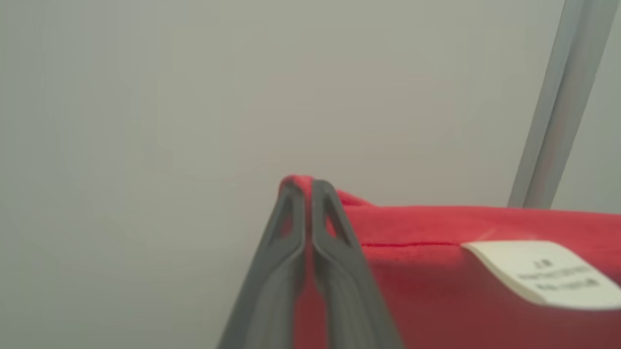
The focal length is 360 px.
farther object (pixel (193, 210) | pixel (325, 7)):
Pixel (193, 210)
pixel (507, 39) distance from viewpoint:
37 centimetres
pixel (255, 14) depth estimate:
32 centimetres
